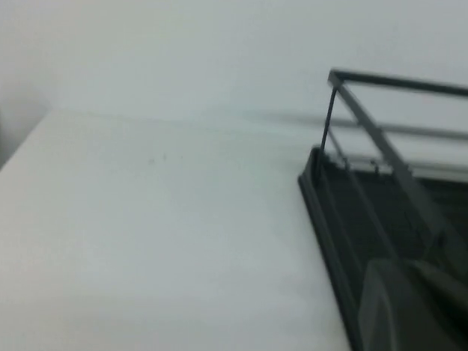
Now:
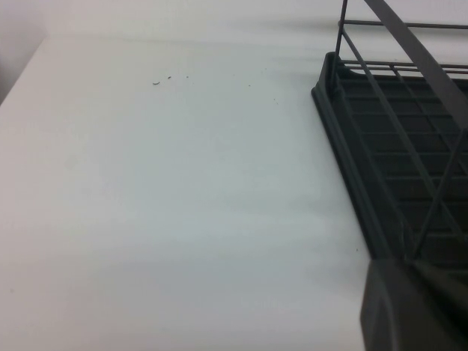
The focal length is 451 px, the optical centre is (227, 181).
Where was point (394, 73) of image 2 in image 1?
[374, 169]
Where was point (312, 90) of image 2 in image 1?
[299, 178]
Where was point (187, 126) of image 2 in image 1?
[180, 202]
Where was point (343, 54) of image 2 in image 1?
[327, 148]
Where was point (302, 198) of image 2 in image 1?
[285, 281]
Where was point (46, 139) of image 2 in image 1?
[43, 206]
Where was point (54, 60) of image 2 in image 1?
[58, 132]
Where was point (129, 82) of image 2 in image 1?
[127, 158]
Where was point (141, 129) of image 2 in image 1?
[136, 203]
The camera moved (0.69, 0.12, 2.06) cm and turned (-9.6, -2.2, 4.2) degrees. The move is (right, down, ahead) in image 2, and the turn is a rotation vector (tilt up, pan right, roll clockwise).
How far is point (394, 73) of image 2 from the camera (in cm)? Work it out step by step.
In image 1: (374, 169)
Lens distortion: small
Without the rotation = (374, 169) rotated by (9.6, 2.2, -4.2) degrees = (393, 80)
Disparity in y = 80 - 73 = 7 px, too small to triangulate
Depth ≈ 50.3 cm
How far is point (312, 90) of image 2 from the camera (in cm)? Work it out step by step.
In image 1: (299, 178)
Lens distortion: small
Without the rotation = (299, 178) rotated by (9.6, 2.2, -4.2) degrees = (315, 95)
Disparity in y = 95 - 90 = 5 px, too small to triangulate
Depth ≈ 48.2 cm
